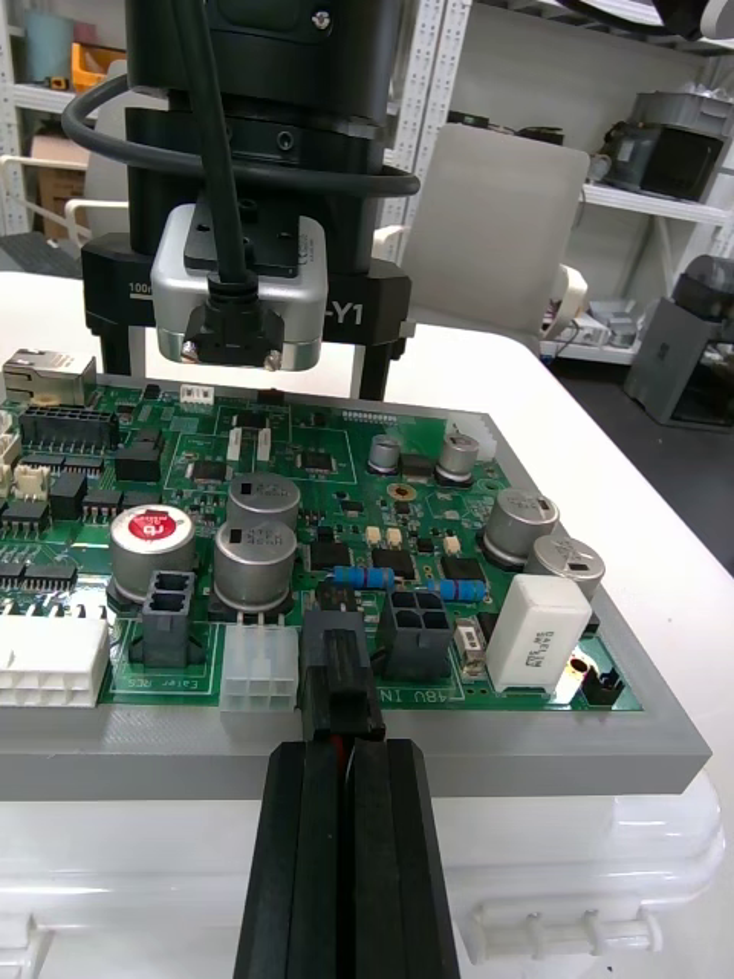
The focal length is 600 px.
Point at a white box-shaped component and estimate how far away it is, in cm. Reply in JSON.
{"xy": [535, 627], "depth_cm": 11.6}
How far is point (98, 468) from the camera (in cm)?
17.3
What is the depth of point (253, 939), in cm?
7.0
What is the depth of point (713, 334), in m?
2.372
